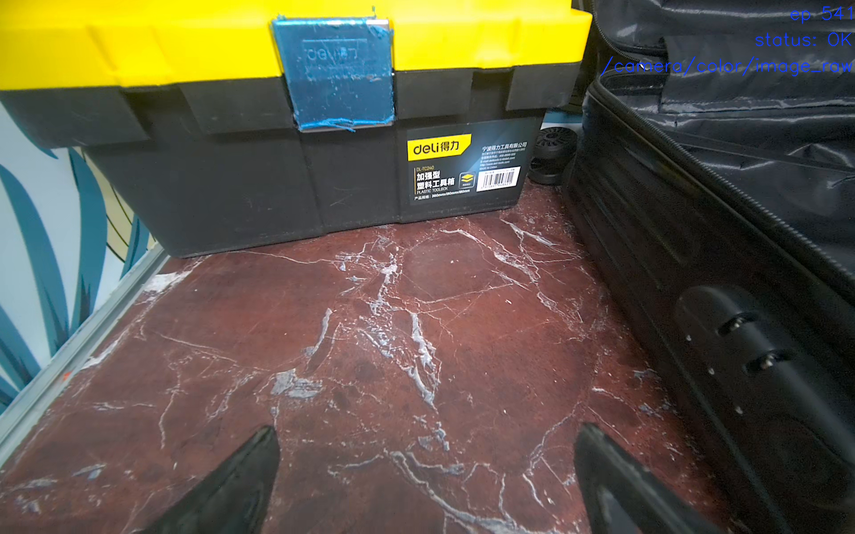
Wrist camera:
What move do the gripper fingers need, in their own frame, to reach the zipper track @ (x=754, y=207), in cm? right 14.4, up 5.0, forward 6.6
